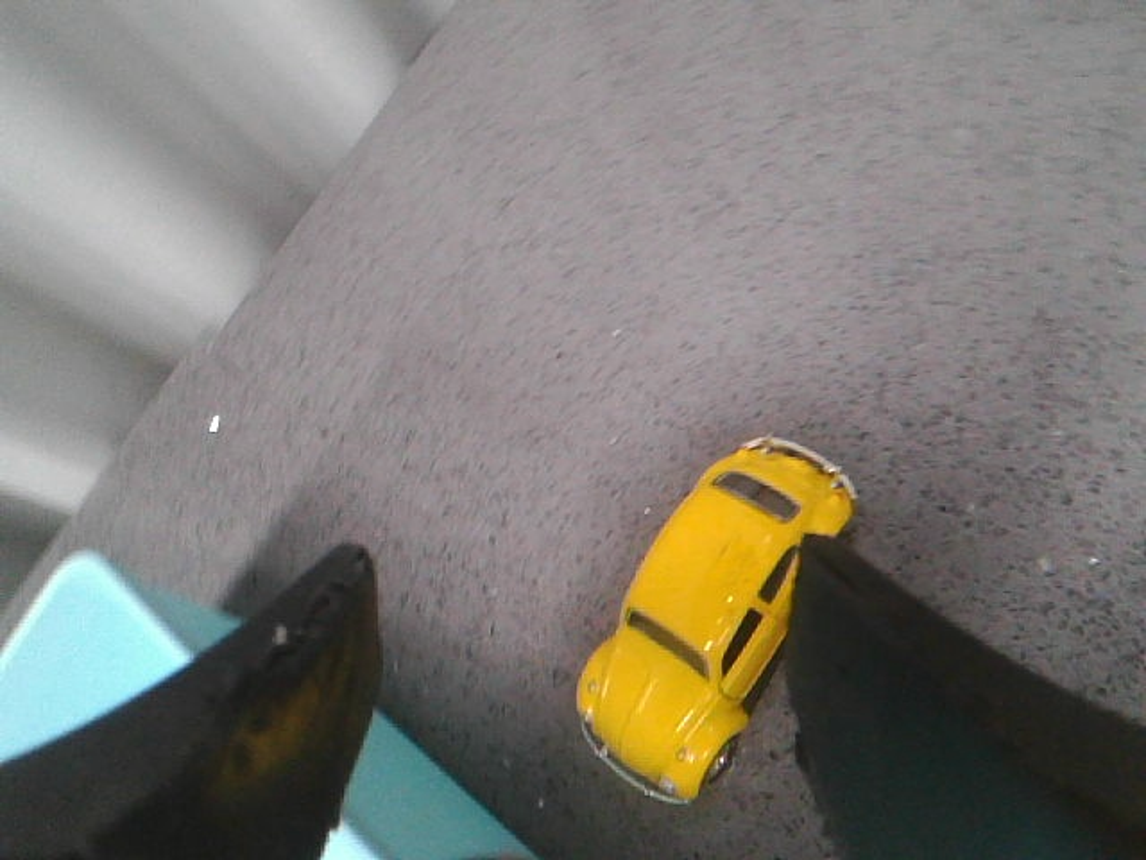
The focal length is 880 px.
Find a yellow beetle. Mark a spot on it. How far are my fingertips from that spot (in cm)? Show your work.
Where the fingertips would meet: at (571, 645), depth ≈ 11.6 cm
Yellow beetle: at (706, 608), depth ≈ 24.7 cm
Forward = object depth - fingertip depth = 24.7 - 11.6 = 13.1 cm
Right of the fingertips ≈ 3.7 cm
Down from the fingertips ≈ 2.7 cm
Distance = sqrt(forward^2 + right^2 + down^2) = sqrt(13.1^2 + 3.7^2 + 2.7^2) = 13.9 cm
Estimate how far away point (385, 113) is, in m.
0.461
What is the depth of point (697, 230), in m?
0.349
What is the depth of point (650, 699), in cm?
25.5
